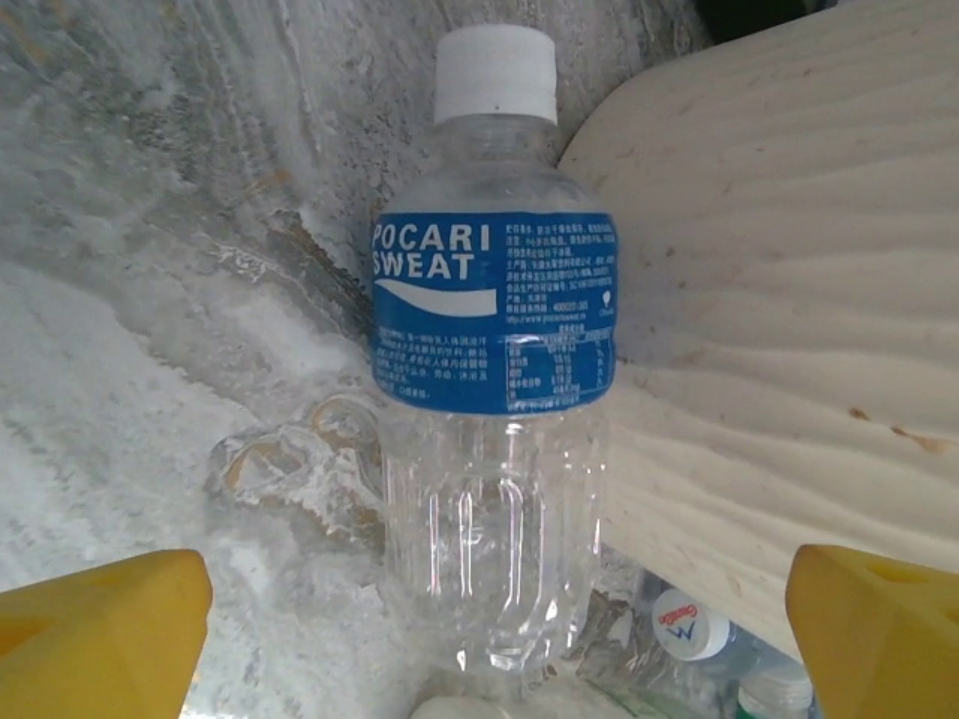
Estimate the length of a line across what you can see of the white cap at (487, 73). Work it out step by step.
Actual size ≈ 2.9 cm
Edge pixels: (436, 73), (555, 73)
Size in the image = 555 - 436 = 119 px
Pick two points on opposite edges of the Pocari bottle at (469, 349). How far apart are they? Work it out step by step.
Actual size ≈ 6.0 cm
Edge pixels: (373, 349), (613, 349)
Size in the image = 613 - 373 = 240 px
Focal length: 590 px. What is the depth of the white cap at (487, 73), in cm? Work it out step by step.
Distance = focal length · actual size / size in the image = 590 · 2.9 / 119 = 14.4 cm
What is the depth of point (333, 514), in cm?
17.6
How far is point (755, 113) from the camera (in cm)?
15.3
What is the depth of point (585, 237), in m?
0.134
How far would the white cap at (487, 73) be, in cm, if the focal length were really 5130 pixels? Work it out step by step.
Distance = focal length · actual size / size in the image = 5130 · 2.9 / 119 = 125.0 cm
